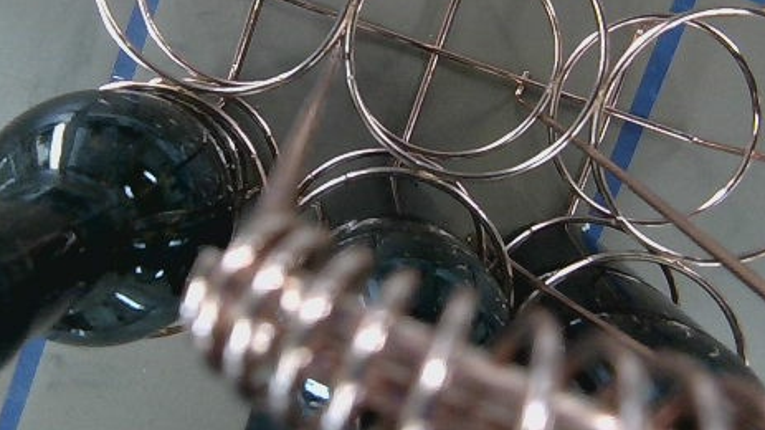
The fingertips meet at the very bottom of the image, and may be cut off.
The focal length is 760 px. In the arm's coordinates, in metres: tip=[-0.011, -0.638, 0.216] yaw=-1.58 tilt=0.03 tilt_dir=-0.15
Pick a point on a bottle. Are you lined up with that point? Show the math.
Bottle: at (95, 199)
Going straight down, the gripper lands at: (418, 422)
Gap right in the image ≈ -0.074 m
Gap up in the image ≈ 0.045 m
Image right, in the arm's axes = (cos(yaw), sin(yaw)) = (cos(-1.58), sin(-1.58)) = (-0.009, -1.000)
Image up, in the arm's axes = (-sin(yaw), cos(yaw)) = (1.000, -0.009)
Move = gap right × image right + gap up × image up = -0.074 × (-0.009, -1.000) + 0.045 × (1.000, -0.009) = (0.046, 0.074) m
Goal = tip + move = (-0.011, -0.638) + (0.046, 0.074) = (0.035, -0.564) m
Length of the move = √(0.046² + 0.074²) = 0.087 m
Lined up (within 0.02 m)? 0.087 ≥ 0.02, so no
